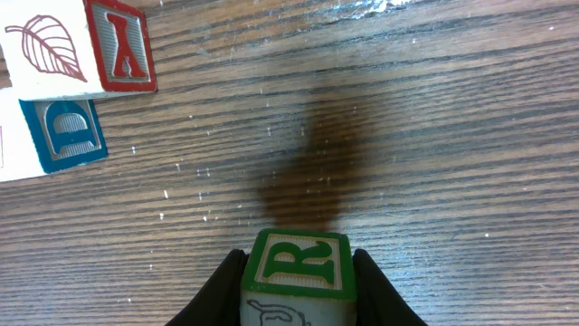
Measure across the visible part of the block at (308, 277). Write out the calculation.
True span: about 2.9 cm
Edge pixels: (242, 277), (353, 277)
Apparent span = 353 - 242 = 111 px
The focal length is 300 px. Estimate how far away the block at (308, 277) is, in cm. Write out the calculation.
Distance from the camera = focal length * true span / apparent span = 300 * 2.9 / 111 = 7.8 cm
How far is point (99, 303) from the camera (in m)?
0.15
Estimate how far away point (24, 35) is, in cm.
8.6
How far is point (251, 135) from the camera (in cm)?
11.4
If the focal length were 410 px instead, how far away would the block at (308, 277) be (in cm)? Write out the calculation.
Distance from the camera = focal length * true span / apparent span = 410 * 2.9 / 111 = 10.7 cm
